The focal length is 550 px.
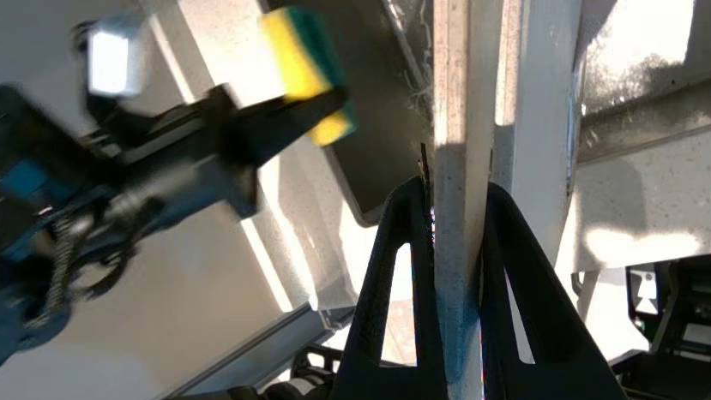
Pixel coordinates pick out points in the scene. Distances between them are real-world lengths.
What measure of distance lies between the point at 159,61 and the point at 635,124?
0.702 m

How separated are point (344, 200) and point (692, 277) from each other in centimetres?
81.4

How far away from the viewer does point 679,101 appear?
1.821 ft

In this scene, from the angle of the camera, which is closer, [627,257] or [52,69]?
[627,257]

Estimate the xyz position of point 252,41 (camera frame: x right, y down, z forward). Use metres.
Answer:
(-0.140, -0.218, 0.770)

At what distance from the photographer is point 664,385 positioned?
77.4 centimetres

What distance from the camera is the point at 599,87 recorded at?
66.4cm

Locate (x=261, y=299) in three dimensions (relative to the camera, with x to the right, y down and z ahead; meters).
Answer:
(-0.150, 0.160, 0.891)

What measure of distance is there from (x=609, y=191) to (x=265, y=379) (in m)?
0.582

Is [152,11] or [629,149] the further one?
[152,11]

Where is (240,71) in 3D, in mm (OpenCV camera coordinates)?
(-163, -184, 803)

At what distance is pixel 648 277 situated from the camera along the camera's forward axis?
116.2 centimetres

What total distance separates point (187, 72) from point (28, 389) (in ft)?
1.600

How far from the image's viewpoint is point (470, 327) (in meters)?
0.105

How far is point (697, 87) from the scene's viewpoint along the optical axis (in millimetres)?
568

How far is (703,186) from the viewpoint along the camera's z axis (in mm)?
420

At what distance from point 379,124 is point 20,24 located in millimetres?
508

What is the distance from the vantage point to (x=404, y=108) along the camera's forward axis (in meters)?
0.886

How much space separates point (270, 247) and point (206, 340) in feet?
0.554

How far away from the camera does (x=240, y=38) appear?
2.577 ft
